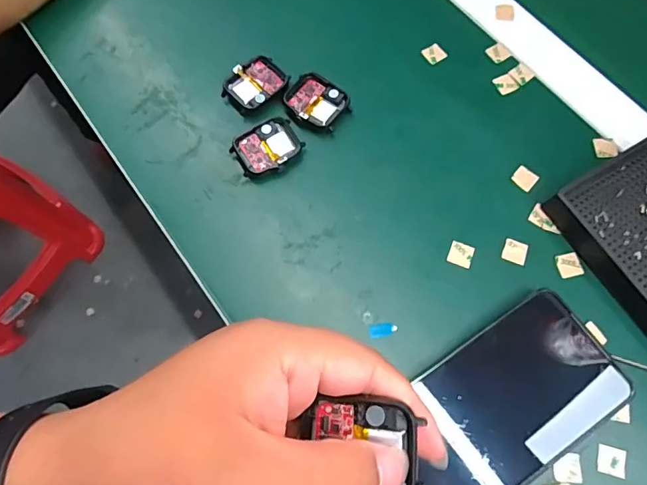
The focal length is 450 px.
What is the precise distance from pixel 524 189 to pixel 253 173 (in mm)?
192

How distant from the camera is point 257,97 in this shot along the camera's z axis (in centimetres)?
33.5

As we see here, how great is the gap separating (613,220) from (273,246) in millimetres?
226

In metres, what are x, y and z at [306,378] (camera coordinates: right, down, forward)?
(-0.006, 0.048, 0.160)

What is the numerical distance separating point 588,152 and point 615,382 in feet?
0.532

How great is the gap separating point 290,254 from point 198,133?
0.117 m

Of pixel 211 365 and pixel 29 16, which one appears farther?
pixel 29 16

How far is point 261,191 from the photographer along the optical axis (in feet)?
1.054

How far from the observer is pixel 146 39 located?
1.182 ft

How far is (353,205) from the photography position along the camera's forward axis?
31.7 cm

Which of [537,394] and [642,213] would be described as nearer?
[537,394]

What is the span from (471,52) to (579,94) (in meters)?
0.088

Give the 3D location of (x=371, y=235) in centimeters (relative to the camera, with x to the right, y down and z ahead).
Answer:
(3.3, -0.5, 31.0)

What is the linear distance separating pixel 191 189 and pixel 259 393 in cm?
20.1

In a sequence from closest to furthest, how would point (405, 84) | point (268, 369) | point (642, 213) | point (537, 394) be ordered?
1. point (268, 369)
2. point (537, 394)
3. point (642, 213)
4. point (405, 84)

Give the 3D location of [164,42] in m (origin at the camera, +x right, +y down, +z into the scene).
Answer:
(-0.129, -0.163, 0.361)

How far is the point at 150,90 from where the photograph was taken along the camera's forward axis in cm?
34.3

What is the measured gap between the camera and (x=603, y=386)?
27.2 centimetres

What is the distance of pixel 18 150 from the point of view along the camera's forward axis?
94.3 centimetres

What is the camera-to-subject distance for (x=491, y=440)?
262mm

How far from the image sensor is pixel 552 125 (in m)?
0.342

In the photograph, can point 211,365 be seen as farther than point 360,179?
No

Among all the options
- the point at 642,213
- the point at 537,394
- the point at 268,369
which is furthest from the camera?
the point at 642,213
